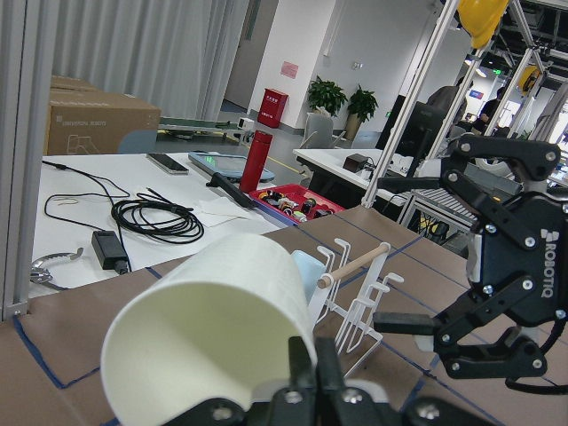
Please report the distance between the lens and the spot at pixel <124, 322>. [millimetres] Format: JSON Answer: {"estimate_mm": 162}
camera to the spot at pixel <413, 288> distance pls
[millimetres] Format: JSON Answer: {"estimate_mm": 1015}
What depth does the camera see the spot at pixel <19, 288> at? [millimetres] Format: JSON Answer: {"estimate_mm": 527}
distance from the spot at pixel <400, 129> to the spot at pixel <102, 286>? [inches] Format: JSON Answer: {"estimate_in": 41.0}
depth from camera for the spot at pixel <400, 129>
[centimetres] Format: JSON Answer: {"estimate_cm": 135.2}
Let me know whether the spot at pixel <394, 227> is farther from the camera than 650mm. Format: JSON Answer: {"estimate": true}
